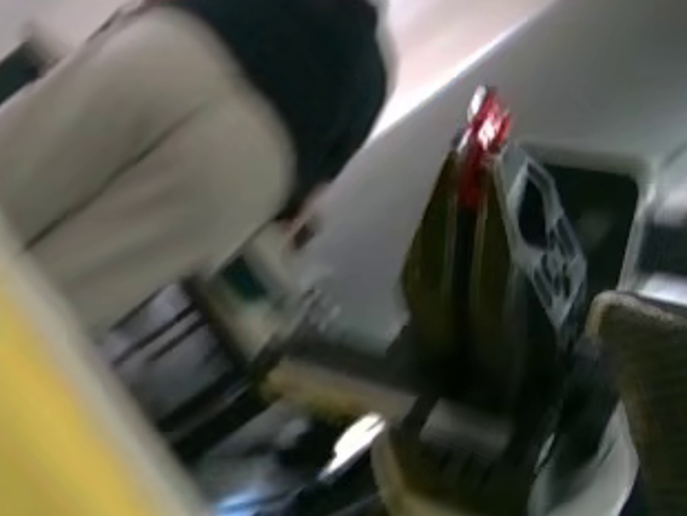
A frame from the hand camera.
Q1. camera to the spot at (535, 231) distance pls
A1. 0.190 m

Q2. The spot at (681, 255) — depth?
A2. 0.224 m

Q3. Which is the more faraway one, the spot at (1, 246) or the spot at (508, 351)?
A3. The spot at (1, 246)

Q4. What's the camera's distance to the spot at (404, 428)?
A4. 0.211 m

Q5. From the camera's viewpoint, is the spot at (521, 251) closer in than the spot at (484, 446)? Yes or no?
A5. Yes

